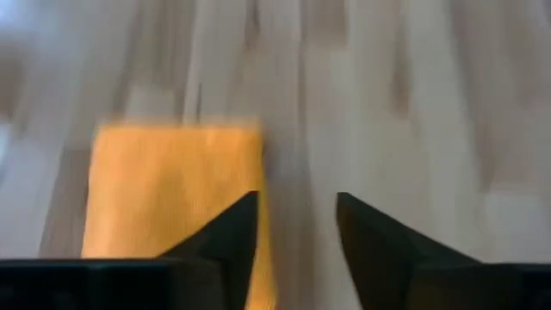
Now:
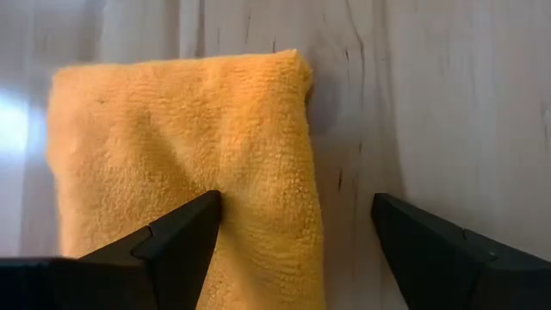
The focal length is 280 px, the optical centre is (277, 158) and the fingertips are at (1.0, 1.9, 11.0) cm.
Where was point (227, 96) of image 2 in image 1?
[219, 151]
